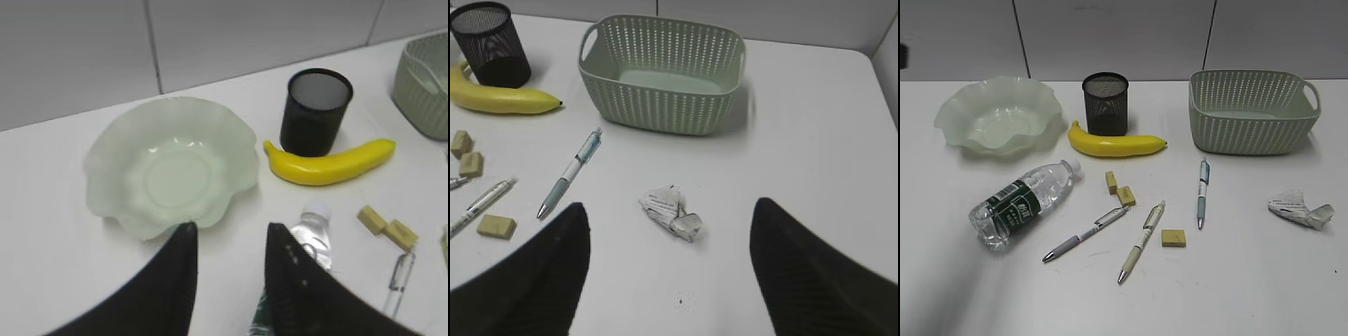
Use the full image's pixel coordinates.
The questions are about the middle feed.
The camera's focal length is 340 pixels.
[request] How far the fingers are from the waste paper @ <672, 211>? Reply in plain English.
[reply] The waste paper @ <672, 211> lies roughly 263 mm from the fingertips.
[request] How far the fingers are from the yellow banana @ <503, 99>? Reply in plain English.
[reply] The yellow banana @ <503, 99> lies roughly 425 mm from the fingertips.
